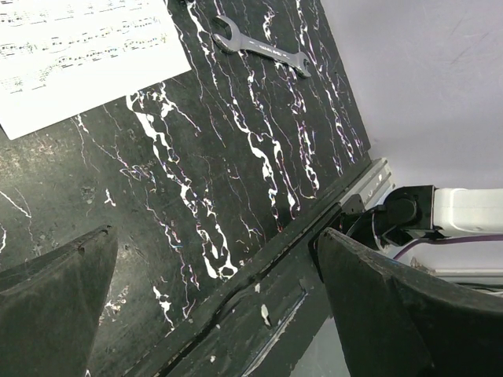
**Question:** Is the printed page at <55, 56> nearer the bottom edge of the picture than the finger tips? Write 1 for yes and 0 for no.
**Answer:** 0

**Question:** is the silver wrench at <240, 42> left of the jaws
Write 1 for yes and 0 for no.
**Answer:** 0

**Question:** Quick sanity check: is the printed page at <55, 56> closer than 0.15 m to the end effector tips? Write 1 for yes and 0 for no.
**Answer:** 0

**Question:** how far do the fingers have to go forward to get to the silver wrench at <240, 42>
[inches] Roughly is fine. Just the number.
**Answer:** 14

